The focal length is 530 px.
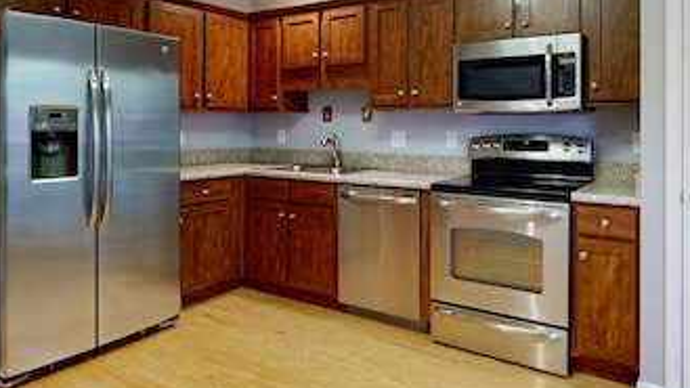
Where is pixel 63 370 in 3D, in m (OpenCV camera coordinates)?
(-1.41, 0.87, 3.02)

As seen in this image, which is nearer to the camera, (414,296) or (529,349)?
(529,349)

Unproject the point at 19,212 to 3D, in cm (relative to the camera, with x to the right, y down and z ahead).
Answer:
(-153, 7, 275)

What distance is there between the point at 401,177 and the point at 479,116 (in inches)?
27.6

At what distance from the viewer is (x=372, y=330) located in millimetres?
3442

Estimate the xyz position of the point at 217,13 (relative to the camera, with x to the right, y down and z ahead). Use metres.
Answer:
(-0.98, -1.43, 4.14)

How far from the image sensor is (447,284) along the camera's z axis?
312cm

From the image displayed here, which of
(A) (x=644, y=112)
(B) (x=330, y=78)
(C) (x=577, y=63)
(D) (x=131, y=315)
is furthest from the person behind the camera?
(B) (x=330, y=78)

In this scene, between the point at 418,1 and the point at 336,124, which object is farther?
the point at 336,124

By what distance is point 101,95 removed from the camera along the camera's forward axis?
2950mm

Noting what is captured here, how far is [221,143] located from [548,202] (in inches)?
117

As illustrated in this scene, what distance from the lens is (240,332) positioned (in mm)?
3435

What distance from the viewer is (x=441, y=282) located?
10.3 ft

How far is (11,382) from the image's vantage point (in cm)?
283

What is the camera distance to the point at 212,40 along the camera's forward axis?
13.6 feet

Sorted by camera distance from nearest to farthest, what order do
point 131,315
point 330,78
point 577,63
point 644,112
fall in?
point 644,112 → point 577,63 → point 131,315 → point 330,78

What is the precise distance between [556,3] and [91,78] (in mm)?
2605

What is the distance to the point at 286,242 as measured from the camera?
395cm

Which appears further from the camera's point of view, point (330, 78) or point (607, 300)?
point (330, 78)

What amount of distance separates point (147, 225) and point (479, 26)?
2.33m

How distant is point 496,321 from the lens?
2.95 m

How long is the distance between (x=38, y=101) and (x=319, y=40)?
6.35 ft

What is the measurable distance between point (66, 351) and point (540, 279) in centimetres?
246
